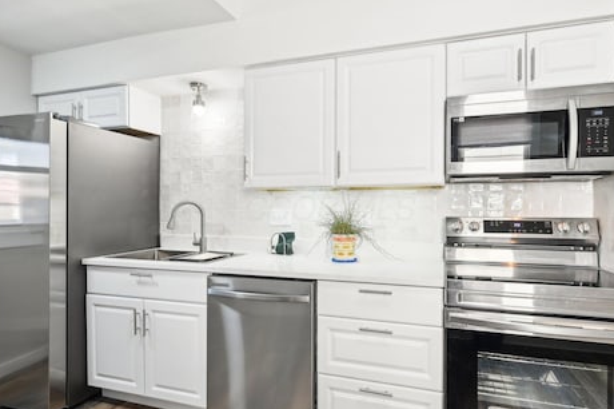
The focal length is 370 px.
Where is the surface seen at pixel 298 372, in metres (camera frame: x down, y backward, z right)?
(0.85, -1.90, -0.04)

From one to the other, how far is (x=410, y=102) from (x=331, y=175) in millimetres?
609

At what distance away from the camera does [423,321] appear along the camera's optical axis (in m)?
1.69

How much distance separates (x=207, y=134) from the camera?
2943mm

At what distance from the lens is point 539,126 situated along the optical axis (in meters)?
1.75

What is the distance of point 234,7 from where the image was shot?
2420mm

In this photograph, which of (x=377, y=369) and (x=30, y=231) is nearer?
(x=377, y=369)

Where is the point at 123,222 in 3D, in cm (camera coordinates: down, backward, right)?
(13, -272, -128)

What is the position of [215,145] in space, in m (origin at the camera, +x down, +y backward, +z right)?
(-0.45, -2.92, -0.69)

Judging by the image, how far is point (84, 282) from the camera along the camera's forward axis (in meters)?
2.48

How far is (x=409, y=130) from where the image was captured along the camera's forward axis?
80.8 inches

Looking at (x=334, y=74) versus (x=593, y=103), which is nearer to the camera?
(x=593, y=103)

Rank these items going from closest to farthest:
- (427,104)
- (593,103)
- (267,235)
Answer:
1. (593,103)
2. (427,104)
3. (267,235)

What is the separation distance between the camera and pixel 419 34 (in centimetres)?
201

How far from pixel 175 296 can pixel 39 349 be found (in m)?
0.86

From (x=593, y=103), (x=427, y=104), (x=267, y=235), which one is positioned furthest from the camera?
(x=267, y=235)

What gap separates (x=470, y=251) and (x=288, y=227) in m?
1.22

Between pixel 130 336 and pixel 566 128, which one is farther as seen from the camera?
pixel 130 336

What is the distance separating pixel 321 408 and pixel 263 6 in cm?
235

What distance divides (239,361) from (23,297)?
1394mm

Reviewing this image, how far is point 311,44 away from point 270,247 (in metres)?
1.37

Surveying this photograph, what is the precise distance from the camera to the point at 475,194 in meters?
2.17

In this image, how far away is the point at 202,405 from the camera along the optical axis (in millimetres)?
2136
